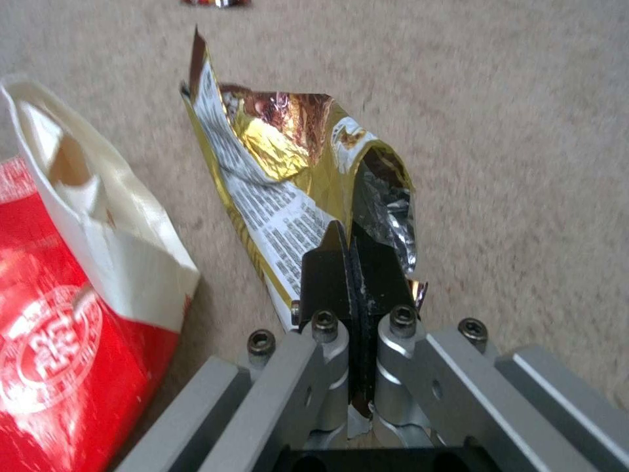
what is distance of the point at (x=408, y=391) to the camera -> 0.092 m
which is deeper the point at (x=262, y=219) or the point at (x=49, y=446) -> the point at (x=262, y=219)
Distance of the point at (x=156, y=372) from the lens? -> 0.121 m
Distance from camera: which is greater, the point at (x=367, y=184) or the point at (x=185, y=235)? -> the point at (x=185, y=235)
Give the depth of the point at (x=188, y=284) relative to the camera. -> 0.134 m
